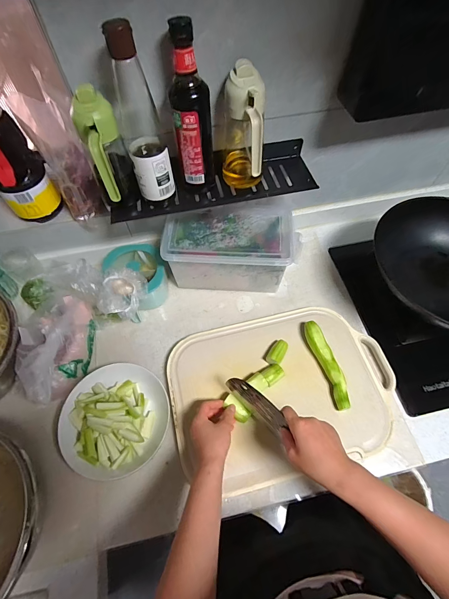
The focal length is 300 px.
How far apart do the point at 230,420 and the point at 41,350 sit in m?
0.363

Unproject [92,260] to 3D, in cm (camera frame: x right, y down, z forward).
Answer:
(-32.2, -9.5, 74.0)

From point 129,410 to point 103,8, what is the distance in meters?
0.608

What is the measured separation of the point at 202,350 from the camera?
64.2 cm

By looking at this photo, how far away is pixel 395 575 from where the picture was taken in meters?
0.393

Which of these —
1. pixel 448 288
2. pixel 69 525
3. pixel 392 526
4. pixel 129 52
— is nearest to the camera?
pixel 392 526

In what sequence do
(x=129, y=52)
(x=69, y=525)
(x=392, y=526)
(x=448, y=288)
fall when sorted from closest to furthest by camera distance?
(x=392, y=526)
(x=129, y=52)
(x=69, y=525)
(x=448, y=288)

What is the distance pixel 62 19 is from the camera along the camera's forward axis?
1.243ft

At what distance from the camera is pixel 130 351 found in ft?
2.198

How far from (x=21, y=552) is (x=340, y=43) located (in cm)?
86.8

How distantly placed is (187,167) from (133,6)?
0.210 m

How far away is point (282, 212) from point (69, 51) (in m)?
0.439

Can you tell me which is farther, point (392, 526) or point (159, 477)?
point (159, 477)

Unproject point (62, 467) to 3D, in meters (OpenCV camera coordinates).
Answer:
(-0.302, 0.313, 0.565)

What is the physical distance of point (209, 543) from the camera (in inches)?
14.92

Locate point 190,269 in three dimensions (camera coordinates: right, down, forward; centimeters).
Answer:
(-7.4, -6.6, 66.3)

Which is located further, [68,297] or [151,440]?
[68,297]

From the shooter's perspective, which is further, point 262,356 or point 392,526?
point 262,356

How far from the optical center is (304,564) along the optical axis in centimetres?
37.6

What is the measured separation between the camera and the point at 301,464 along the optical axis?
0.407 m

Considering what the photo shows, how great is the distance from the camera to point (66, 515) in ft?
1.745

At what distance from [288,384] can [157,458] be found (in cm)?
28.7

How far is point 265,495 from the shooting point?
0.539 m
